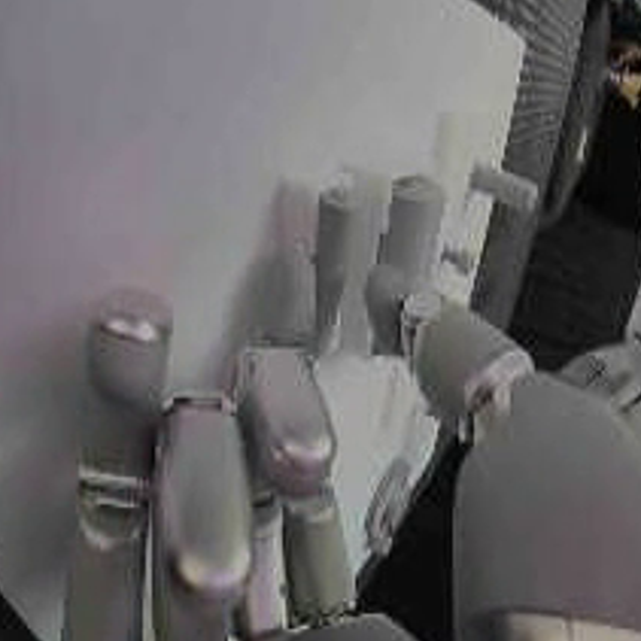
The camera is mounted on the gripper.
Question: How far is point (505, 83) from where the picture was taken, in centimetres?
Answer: around 27.8 cm

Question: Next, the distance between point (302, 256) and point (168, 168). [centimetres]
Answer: around 6.3 cm

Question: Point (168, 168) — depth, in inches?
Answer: around 3.9 in

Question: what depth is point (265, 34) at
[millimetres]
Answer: around 107 mm

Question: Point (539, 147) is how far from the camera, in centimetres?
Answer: around 46.4 cm

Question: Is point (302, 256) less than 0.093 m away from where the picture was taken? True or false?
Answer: false

